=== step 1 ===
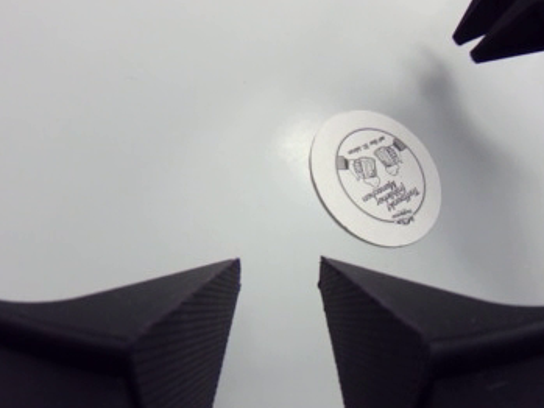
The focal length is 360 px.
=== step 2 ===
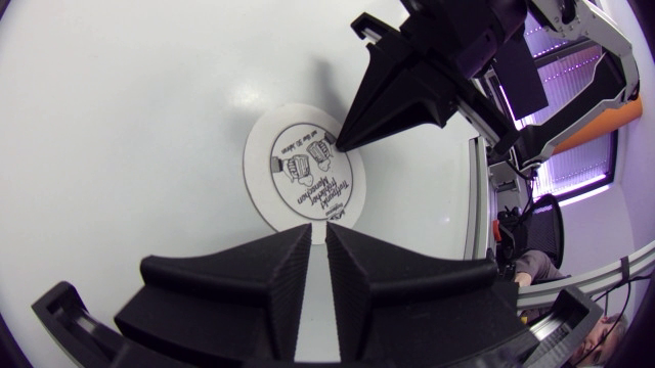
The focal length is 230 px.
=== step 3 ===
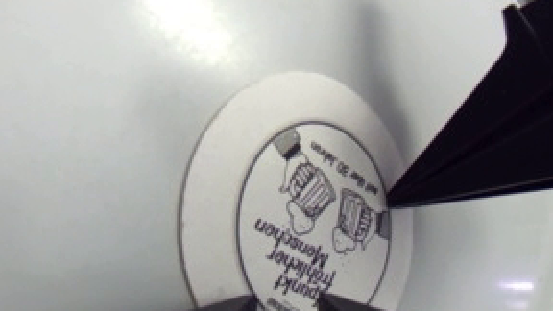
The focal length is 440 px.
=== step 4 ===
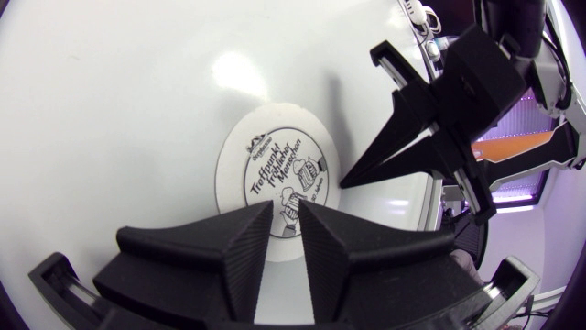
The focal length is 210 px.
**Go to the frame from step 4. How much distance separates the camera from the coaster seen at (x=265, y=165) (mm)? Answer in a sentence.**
As far as I can tell, the coaster seen at (x=265, y=165) is 120 mm from the camera.

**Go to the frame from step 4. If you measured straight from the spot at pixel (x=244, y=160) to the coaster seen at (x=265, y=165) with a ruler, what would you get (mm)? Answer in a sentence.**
The estimated distance from the coaster seen at (x=265, y=165) to the spot at pixel (x=244, y=160) is 14 mm.

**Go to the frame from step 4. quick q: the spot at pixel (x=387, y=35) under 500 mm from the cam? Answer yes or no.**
yes

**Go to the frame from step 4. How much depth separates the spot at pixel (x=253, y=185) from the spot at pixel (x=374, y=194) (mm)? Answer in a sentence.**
Compared with the spot at pixel (x=253, y=185), the spot at pixel (x=374, y=194) is farther from the lens by 89 mm.

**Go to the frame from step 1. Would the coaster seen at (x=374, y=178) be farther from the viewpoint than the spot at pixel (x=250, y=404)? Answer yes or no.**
yes

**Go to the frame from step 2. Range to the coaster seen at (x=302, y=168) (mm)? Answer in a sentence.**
The z-distance from the camera to the coaster seen at (x=302, y=168) is 156 mm.

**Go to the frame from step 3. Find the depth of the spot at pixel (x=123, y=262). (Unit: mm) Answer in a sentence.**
Seen from the camera, the spot at pixel (x=123, y=262) lies at a depth of 99 mm.

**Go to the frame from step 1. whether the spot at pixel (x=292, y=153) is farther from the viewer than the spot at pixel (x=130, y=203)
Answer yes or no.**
yes

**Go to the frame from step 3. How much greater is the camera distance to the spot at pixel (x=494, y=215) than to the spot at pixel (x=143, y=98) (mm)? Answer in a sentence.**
The extra depth of the spot at pixel (x=494, y=215) over the spot at pixel (x=143, y=98) is 120 mm.

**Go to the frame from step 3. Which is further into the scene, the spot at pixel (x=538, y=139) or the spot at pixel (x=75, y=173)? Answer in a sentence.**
When the spot at pixel (x=538, y=139) and the spot at pixel (x=75, y=173) are compared by camera distance, the farther is the spot at pixel (x=538, y=139).

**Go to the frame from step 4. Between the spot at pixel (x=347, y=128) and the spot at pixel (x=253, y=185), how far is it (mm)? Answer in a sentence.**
Measured in 3D, the distance from the spot at pixel (x=253, y=185) to the spot at pixel (x=347, y=128) is 106 mm.

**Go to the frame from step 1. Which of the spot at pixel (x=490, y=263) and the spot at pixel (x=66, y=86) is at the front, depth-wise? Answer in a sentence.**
Between the spot at pixel (x=490, y=263) and the spot at pixel (x=66, y=86), the one that comes first in depth is the spot at pixel (x=66, y=86).

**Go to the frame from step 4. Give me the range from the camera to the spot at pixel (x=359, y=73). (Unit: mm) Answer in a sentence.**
The spot at pixel (x=359, y=73) appears at a camera distance of 208 mm.

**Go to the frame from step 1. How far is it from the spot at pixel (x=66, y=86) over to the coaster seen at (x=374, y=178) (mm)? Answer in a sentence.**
The distance separating the spot at pixel (x=66, y=86) and the coaster seen at (x=374, y=178) is roughly 214 mm.

